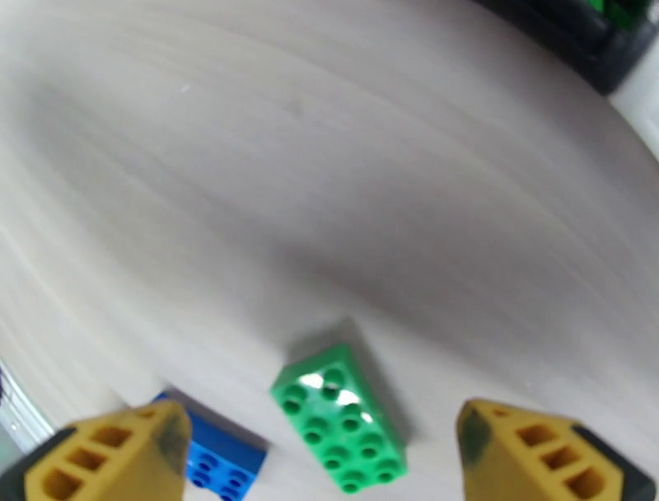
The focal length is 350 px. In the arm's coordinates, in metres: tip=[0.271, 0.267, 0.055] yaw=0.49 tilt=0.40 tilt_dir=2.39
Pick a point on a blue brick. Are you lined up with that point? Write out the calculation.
Blue brick: at (222, 465)
Where the gripper would land: (345, 382)
Offset right in the image ≈ -0.056 m
Offset up in the image ≈ -0.053 m
Image right, in the arm's axes = (cos(yaw), sin(yaw)) = (cos(0.49), sin(0.49)) = (0.882, 0.471)
Image up, in the arm's axes = (-sin(yaw), cos(yaw)) = (-0.471, 0.882)
Move = offset right * image right + offset up * image up = -0.056 * (0.882, 0.471) + (-0.053) * (-0.471, 0.882) = (-0.024, -0.073) m
New position = tip + move = (0.271, 0.267) + (-0.024, -0.073) = (0.247, 0.194) m
Distance to move = sqrt((-0.024)^2 + (-0.073)^2) = 0.077 m
Lined up (within 0.02 m)? 0.077 >= 0.02, so no
